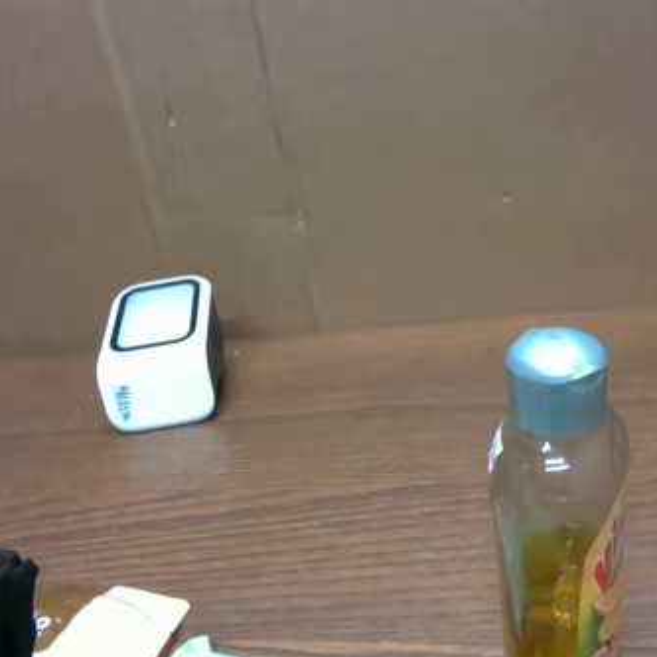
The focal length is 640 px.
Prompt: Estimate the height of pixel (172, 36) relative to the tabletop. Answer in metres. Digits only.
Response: 0.287

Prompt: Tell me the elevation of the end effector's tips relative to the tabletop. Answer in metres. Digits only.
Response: 0.185

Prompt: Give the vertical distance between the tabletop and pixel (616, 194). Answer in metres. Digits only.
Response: 0.106

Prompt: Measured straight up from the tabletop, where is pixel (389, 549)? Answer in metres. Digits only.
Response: 0.000

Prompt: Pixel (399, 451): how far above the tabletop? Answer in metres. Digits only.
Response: 0.000

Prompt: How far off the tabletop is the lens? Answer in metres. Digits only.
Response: 0.257

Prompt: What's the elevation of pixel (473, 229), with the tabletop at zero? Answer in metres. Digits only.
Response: 0.088

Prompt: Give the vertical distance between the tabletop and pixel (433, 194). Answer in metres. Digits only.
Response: 0.124

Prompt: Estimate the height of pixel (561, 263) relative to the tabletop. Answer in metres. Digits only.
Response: 0.047

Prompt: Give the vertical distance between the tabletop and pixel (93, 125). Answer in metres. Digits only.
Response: 0.226

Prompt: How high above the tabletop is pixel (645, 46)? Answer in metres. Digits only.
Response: 0.221

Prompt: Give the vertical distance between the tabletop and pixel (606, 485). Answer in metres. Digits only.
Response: 0.118

